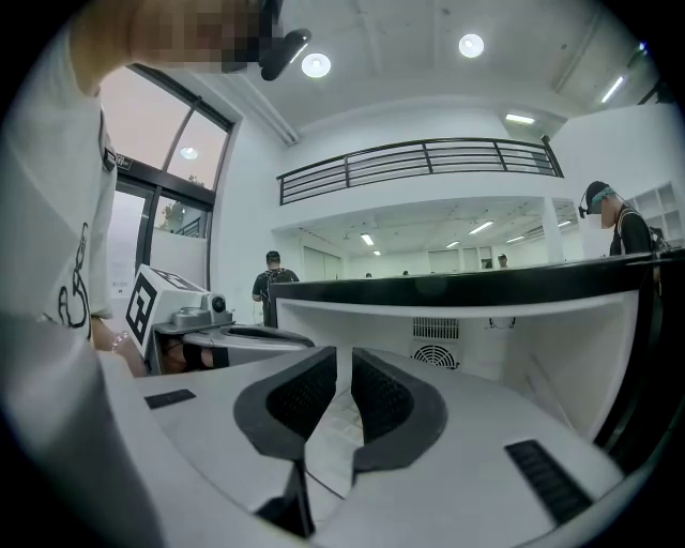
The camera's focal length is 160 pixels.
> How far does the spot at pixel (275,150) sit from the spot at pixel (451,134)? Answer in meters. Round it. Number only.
3.7
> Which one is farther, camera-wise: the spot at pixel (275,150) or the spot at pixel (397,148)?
spot at pixel (275,150)
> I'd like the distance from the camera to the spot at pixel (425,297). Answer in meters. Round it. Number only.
0.1
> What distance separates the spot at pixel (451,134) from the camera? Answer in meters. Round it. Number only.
2.1
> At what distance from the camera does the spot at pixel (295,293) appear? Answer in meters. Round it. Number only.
0.2
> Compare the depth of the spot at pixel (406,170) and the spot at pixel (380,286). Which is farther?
spot at pixel (406,170)
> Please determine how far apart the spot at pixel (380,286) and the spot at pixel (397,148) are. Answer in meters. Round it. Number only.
3.4
